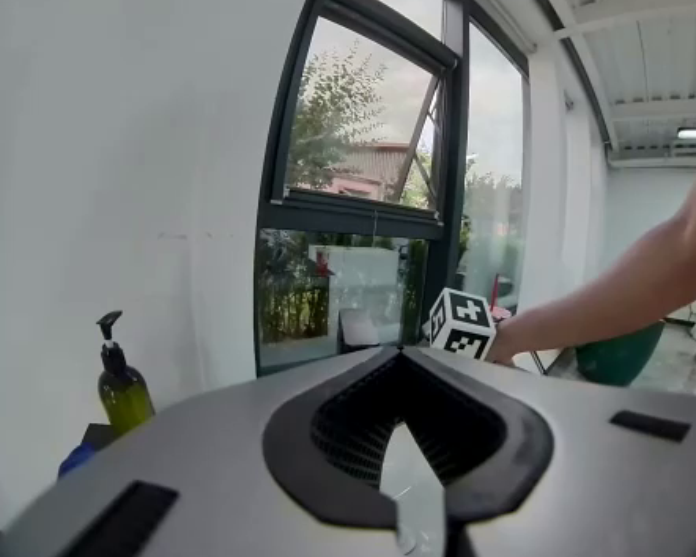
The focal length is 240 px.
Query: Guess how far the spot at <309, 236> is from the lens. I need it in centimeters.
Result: About 92.5 centimeters.
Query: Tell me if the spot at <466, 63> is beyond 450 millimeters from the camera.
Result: Yep
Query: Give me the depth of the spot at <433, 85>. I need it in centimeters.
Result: It's about 83.3 centimeters away.
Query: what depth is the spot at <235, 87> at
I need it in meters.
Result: Approximately 0.311 meters.
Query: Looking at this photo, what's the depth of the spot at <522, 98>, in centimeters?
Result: It's 123.4 centimeters away.
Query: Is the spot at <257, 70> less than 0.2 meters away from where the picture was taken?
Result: Nope
